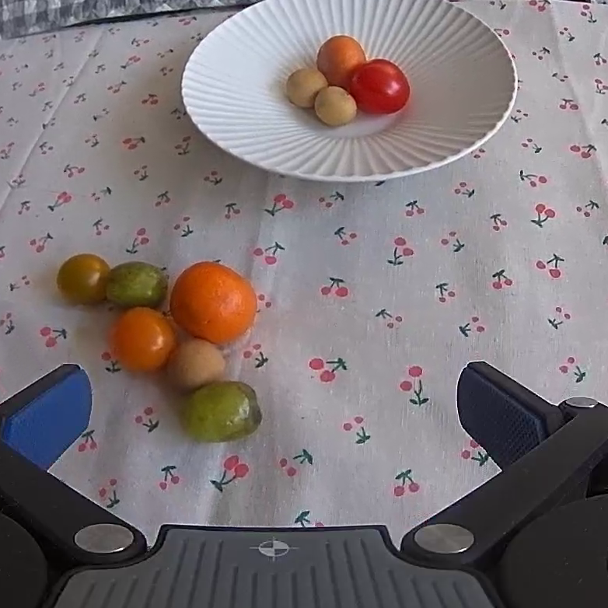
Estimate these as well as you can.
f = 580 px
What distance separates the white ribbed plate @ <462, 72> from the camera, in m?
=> ~0.364 m
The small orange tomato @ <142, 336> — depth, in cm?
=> ~26.9 cm
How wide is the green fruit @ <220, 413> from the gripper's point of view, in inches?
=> ~1.4 in
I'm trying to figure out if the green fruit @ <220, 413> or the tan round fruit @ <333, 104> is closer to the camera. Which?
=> the green fruit
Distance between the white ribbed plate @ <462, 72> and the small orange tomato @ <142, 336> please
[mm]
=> ~262 mm
